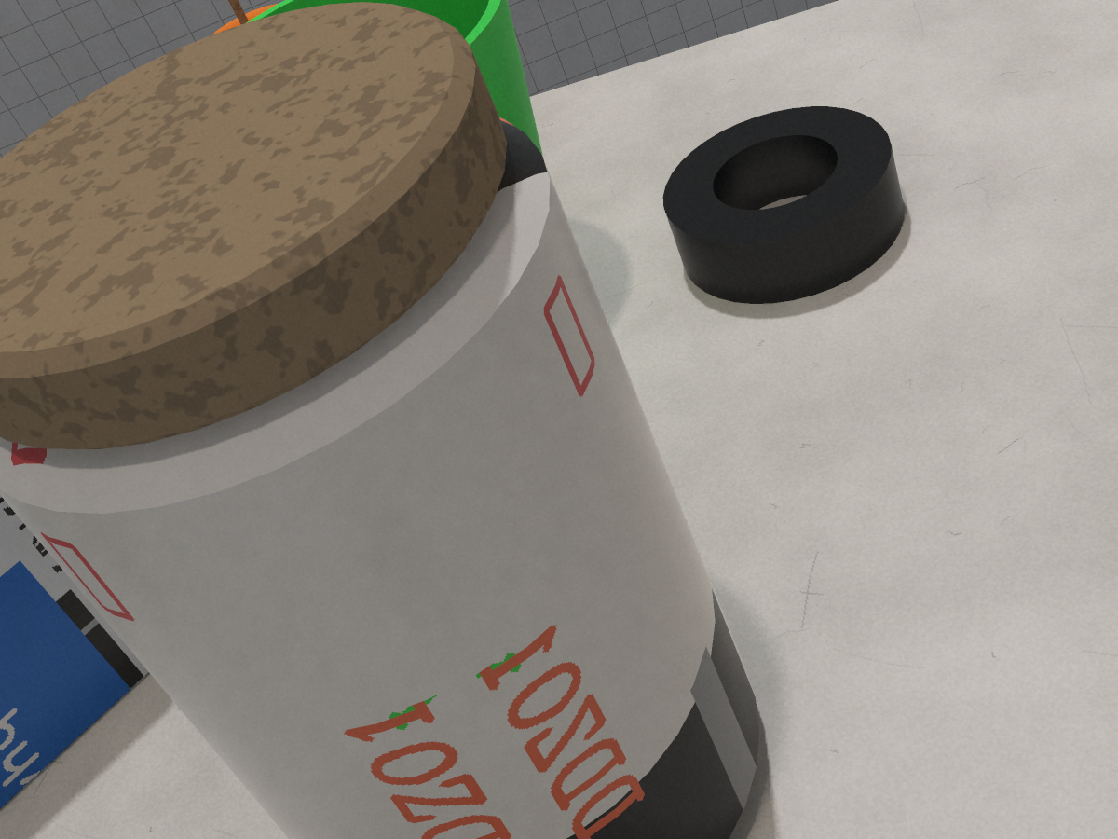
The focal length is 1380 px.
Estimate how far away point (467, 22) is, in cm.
33.8
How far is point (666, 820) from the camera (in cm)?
21.5
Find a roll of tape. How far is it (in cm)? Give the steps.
Pixel: (795, 232)
Opposite edges: (674, 237), (896, 174)
Apparent size = sqrt((896 - 674)^2 + (237 - 174)^2) = 231 px
Real size: about 5.6 cm
Depth = focal length * real size / apparent size = 1380 * 5.6 / 231 = 33.5 cm
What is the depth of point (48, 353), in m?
0.148
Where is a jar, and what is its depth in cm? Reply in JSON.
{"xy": [360, 445], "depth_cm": 15.5}
